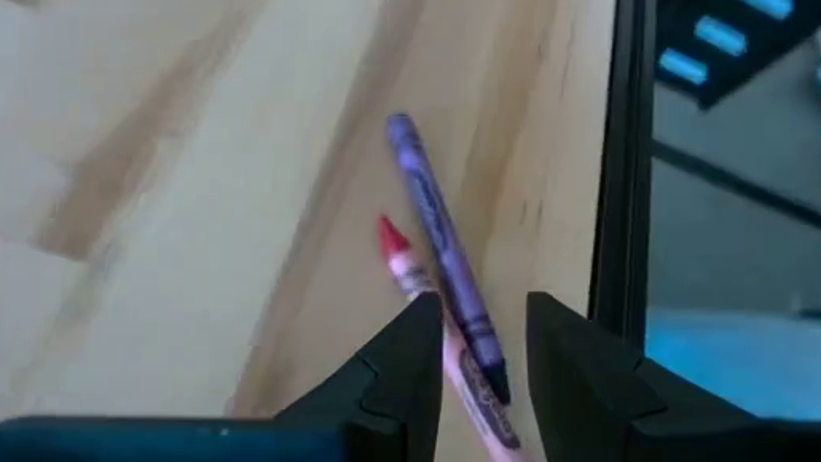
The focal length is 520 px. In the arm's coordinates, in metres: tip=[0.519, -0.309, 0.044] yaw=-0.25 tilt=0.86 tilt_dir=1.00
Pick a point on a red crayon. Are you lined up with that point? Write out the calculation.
Red crayon: at (456, 367)
Where the gripper would land, going straight down: (427, 357)
Error right in the image: about 0.008 m
Error up in the image: about -0.002 m
Image right, in the arm's axes = (cos(yaw), sin(yaw)) = (cos(-0.25), sin(-0.25)) = (0.969, -0.247)
Image up, in the arm's axes = (-sin(yaw), cos(yaw)) = (0.247, 0.969)
Move = error right * image right + error up * image up = 0.008 * (0.969, -0.247) + (-0.002) * (0.247, 0.969) = (0.007, -0.004) m
Target = tip + move = (0.519, -0.309) + (0.007, -0.004) = (0.526, -0.313) m
Distance to move = sqrt(0.007^2 + (-0.004)^2) = 0.008 m
Lined up (within 0.02 m)? 0.008 < 0.02, so yes
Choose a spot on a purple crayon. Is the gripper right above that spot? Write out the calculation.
Purple crayon: at (445, 257)
Where the gripper would land, going straight down: (427, 357)
Error right in the image: about 0.003 m
Error up in the image: about 0.029 m
Image right, in the arm's axes = (cos(yaw), sin(yaw)) = (cos(-0.25), sin(-0.25)) = (0.969, -0.247)
Image up, in the arm's axes = (-sin(yaw), cos(yaw)) = (0.247, 0.969)
Move = error right * image right + error up * image up = 0.003 * (0.969, -0.247) + 0.029 * (0.247, 0.969) = (0.010, 0.027) m
Target = tip + move = (0.519, -0.309) + (0.010, 0.027) = (0.529, -0.282) m
Distance to move = sqrt(0.010^2 + 0.027^2) = 0.029 m
Lined up (within 0.02 m)? 0.029 >= 0.02, so no
